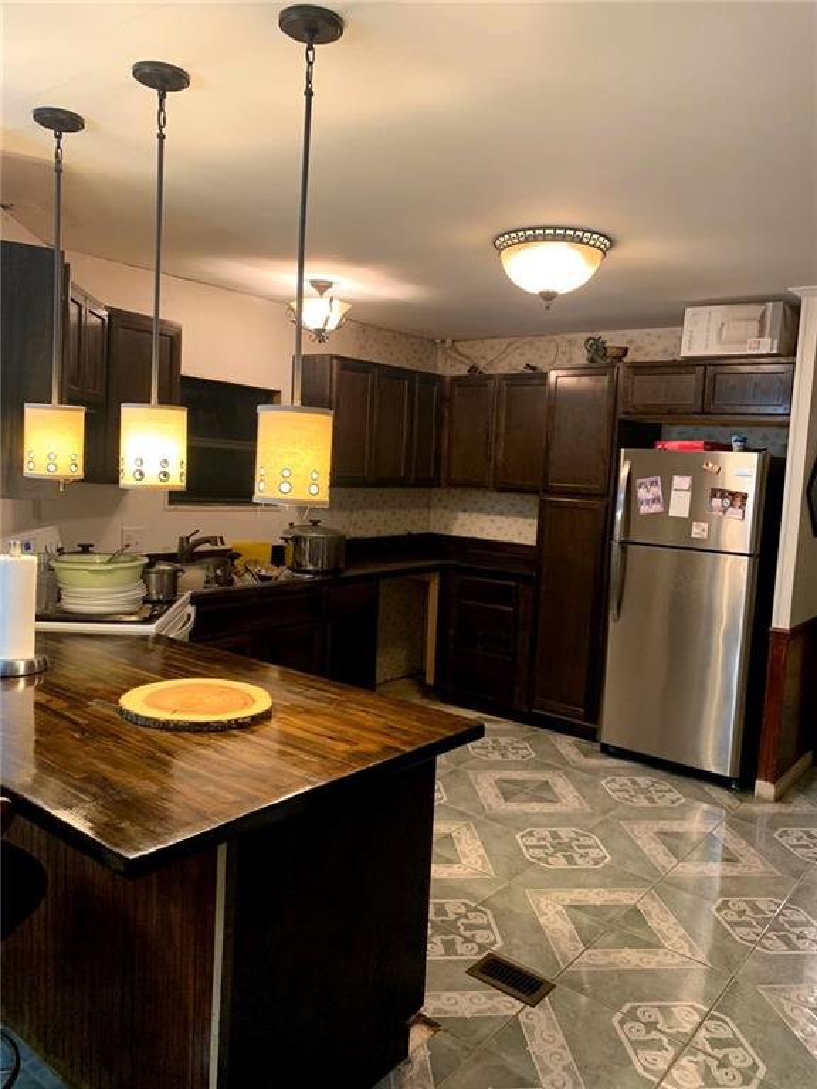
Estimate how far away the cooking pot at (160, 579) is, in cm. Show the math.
Edges: (162, 561), (162, 603)
Physical size ≈ 17.5 cm
Apparent size = 603 - 561 = 42 px
Focal length ≈ 790 px
Depth = focal length * physical size / apparent size = 790 * 17.5 / 42 = 329.2 cm
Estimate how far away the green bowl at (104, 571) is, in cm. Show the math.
Edges: (51, 563), (146, 565)
Physical size ≈ 34.4 cm
Apparent size = sqrt((146 - 51)^2 + (565 - 563)^2) = 95 px
Depth = focal length * physical size / apparent size = 790 * 34.4 / 95 = 286.1 cm
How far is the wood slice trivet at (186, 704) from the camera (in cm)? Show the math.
Edges: (119, 701), (273, 705)
Physical size ≈ 38.4 cm
Apparent size = sqrt((273 - 119)^2 + (705 - 701)^2) = 154 px
Depth = focal length * physical size / apparent size = 790 * 38.4 / 154 = 197.0 cm
